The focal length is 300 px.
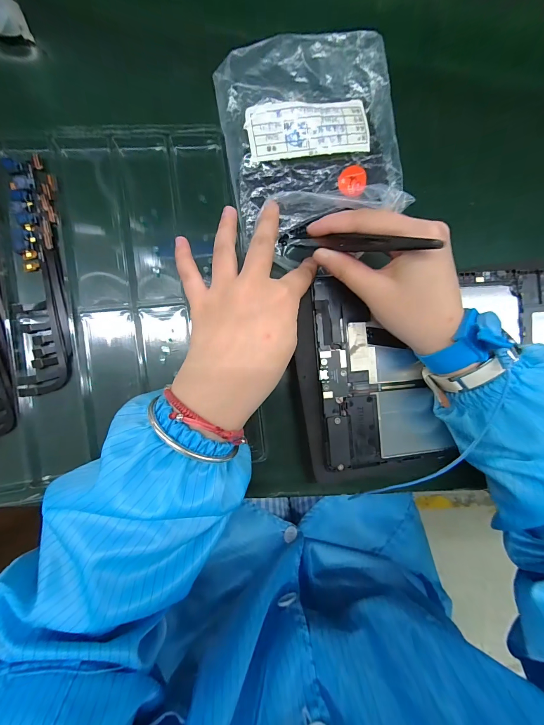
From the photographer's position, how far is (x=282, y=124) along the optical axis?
22.5 cm

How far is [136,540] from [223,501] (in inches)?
2.09

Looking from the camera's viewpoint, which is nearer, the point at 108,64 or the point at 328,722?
the point at 328,722

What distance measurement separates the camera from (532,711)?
0.496 feet

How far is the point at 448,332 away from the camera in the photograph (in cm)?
19.0

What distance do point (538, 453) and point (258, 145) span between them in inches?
11.02

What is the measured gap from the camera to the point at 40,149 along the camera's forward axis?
8.66 inches

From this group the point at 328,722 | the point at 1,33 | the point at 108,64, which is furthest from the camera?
the point at 108,64

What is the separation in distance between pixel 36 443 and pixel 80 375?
0.058 meters

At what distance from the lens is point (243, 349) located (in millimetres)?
175

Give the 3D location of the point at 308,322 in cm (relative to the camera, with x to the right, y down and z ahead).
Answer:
(2.8, -3.1, 23.3)

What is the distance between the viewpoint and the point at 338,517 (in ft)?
1.317

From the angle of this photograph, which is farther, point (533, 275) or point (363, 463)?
point (533, 275)

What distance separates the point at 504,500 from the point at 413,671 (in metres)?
0.132

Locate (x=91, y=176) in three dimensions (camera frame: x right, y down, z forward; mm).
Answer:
(-137, -141, 228)

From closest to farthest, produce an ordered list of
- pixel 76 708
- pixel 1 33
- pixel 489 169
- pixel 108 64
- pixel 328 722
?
pixel 76 708
pixel 328 722
pixel 1 33
pixel 489 169
pixel 108 64

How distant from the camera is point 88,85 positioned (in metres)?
0.329

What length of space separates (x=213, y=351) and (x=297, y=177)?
16.4 cm

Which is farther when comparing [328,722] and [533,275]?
[533,275]

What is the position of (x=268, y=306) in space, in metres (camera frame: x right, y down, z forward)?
(-0.002, -0.035, 0.186)

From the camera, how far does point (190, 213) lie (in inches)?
9.48

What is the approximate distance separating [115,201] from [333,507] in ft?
1.372

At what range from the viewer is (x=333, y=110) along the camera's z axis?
231 millimetres
